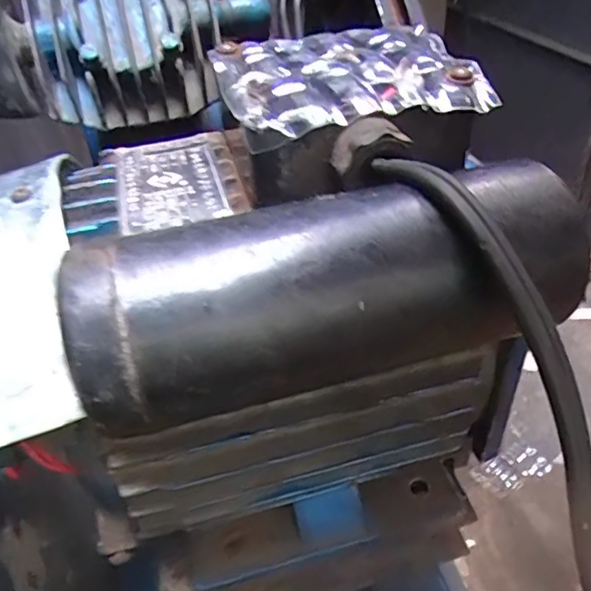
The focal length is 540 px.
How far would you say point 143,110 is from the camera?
1.111 feet

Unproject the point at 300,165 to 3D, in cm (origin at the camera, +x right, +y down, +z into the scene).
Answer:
(0.2, -4.4, 18.4)

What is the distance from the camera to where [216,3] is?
0.333 m

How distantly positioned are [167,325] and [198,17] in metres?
0.255

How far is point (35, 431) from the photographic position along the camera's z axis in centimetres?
16.4

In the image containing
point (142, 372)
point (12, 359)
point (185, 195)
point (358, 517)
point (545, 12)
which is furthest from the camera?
point (545, 12)

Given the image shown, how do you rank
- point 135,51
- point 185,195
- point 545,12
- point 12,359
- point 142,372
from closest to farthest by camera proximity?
point 142,372
point 12,359
point 185,195
point 135,51
point 545,12

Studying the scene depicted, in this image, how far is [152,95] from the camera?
331 millimetres

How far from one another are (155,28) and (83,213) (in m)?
0.173

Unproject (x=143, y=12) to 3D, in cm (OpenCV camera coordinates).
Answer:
(-9.1, -16.9, 32.4)

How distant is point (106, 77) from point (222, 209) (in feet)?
0.562

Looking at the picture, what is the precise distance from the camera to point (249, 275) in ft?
0.505

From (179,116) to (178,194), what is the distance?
164 mm

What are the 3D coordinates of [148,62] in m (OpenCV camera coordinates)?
(-0.087, -0.138, 0.323)

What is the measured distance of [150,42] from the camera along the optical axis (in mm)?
321

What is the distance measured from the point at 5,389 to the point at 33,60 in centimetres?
25.1

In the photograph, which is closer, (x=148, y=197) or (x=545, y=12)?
(x=148, y=197)

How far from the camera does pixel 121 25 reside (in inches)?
12.80

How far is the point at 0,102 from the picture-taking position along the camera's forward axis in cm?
32.0

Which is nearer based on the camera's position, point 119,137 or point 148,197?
point 148,197

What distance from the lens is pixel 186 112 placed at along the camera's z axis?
0.350 metres

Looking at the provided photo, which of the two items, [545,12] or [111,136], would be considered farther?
[545,12]
